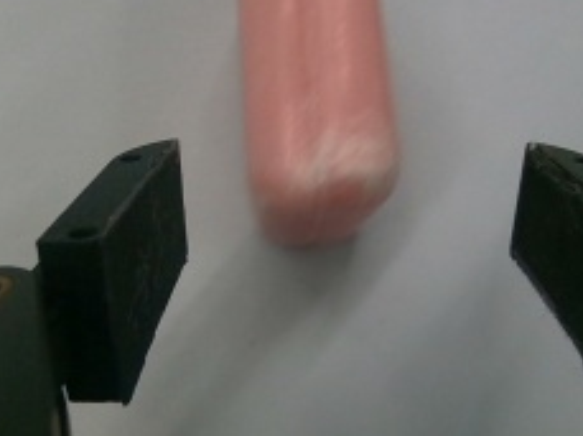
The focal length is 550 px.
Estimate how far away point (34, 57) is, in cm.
15.9
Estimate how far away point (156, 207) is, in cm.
9.3
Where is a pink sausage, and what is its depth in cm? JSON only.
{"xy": [316, 82], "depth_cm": 10.6}
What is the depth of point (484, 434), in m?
0.144
